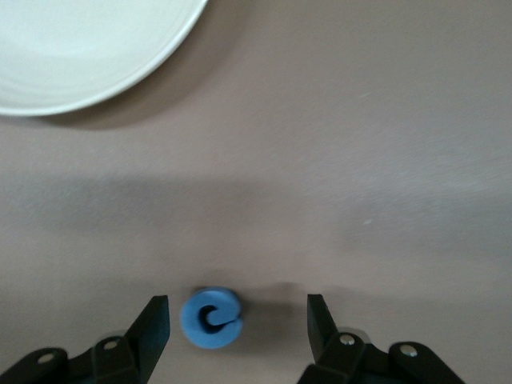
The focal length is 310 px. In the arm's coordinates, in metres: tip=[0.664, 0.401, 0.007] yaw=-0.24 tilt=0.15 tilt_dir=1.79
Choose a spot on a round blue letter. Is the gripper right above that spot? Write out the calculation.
Round blue letter: at (211, 318)
Spot straight below the gripper: (238, 303)
Gap right in the picture ≈ -0.014 m
Gap up in the picture ≈ -0.007 m
Picture right, in the arm's axes = (cos(yaw), sin(yaw)) = (cos(-0.24), sin(-0.24)) = (0.971, -0.238)
Picture up, in the arm's axes = (-sin(yaw), cos(yaw)) = (0.238, 0.971)
Move = gap right × picture right + gap up × picture up = -0.014 × (0.971, -0.238) + (-0.007) × (0.238, 0.971) = (-0.015, -0.003) m
New position = tip + move = (0.664, 0.401) + (-0.015, -0.003) = (0.649, 0.398) m
Distance to move = √((-0.015)² + (-0.003)²) = 0.015 m
Lined up (within 0.02 m)? 0.015 < 0.02, so yes
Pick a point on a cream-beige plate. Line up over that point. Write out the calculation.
Cream-beige plate: at (79, 55)
Spot straight below the gripper: (238, 303)
Gap right in the picture ≈ -0.090 m
Gap up in the picture ≈ 0.141 m
Picture right, in the arm's axes = (cos(yaw), sin(yaw)) = (cos(-0.24), sin(-0.24)) = (0.971, -0.238)
Picture up, in the arm's axes = (-sin(yaw), cos(yaw)) = (0.238, 0.971)
Move = gap right × picture right + gap up × picture up = -0.090 × (0.971, -0.238) + 0.141 × (0.238, 0.971) = (-0.054, 0.158) m
New position = tip + move = (0.664, 0.401) + (-0.054, 0.158) = (0.610, 0.559) m
Distance to move = √((-0.054)² + 0.158²) = 0.167 m
Already lined up (within 0.02 m)? 0.167 ≥ 0.02, so no
